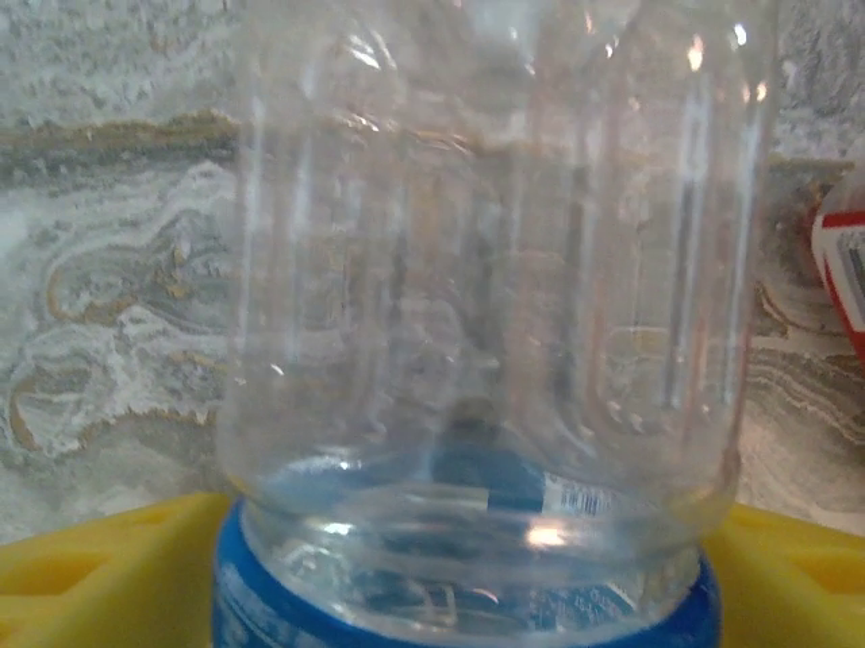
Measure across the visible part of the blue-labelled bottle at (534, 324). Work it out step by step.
Actual size ≈ 10.2 cm
Edge pixels: (235, 317), (747, 330)
Size in pixels = sqrt((747 - 235)^2 + (330 - 317)^2) = 512 px
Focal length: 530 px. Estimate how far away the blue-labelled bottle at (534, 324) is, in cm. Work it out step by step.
Distance = focal length * actual size / size in pixels = 530 * 10.2 / 512 = 10.6 cm
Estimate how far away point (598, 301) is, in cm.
10.5
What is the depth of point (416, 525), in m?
0.09
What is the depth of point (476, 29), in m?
0.10
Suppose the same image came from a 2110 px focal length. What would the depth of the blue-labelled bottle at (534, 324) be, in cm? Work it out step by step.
Distance = focal length * actual size / size in pixels = 2110 * 10.2 / 512 = 42.0 cm
